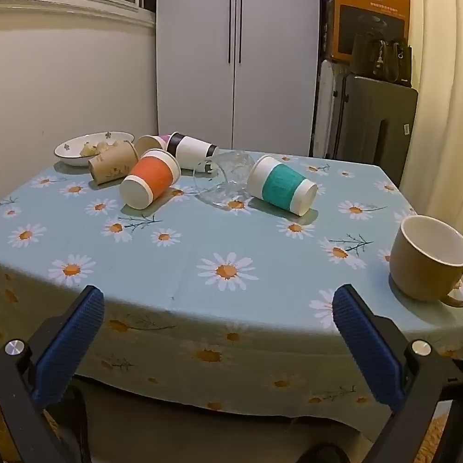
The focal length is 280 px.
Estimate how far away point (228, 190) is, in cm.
48.7
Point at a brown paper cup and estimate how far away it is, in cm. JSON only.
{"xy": [115, 163], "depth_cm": 49.7}
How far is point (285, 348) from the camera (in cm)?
25.0
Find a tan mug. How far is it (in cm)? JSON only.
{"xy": [429, 257], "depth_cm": 21.7}
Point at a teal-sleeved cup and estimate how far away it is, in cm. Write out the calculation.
Location: (275, 182)
Endpoints: (250, 170), (312, 201)
Span in pixels = √((312 - 250)² + (201 - 170)²) = 69 px
Real span ≈ 10.3 cm
Depth = focal length · real span / span in pixels = 280 · 10.3 / 69 = 41.8 cm
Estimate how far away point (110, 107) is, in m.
1.28
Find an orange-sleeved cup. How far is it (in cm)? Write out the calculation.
Location: (156, 169)
Endpoints: (135, 164), (161, 193)
Span in pixels = √((161 - 135)² + (193 - 164)²) = 39 px
Real span ≈ 6.2 cm
Depth = focal length · real span / span in pixels = 280 · 6.2 / 39 = 44.5 cm
